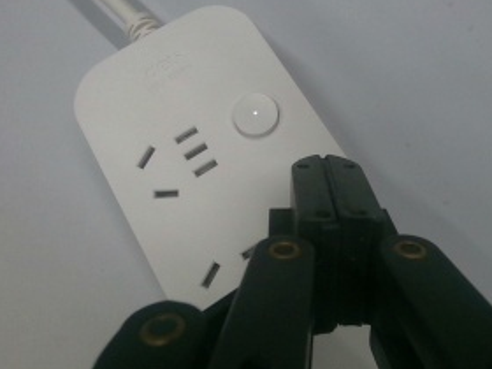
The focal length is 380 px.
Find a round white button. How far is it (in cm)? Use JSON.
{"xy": [255, 115], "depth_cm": 12.0}
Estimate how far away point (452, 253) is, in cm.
13.9
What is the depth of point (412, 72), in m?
0.157
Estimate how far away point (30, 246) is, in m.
0.145
